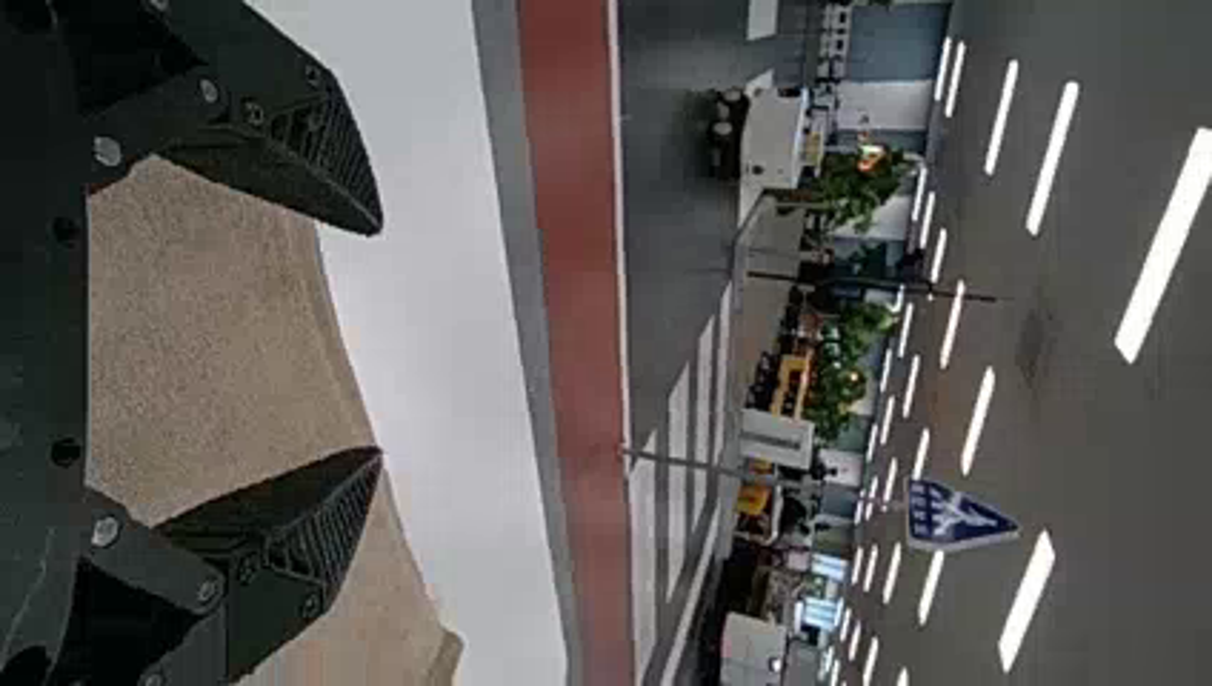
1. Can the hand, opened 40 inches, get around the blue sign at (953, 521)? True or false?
true
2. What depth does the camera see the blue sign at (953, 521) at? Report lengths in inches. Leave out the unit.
116.3
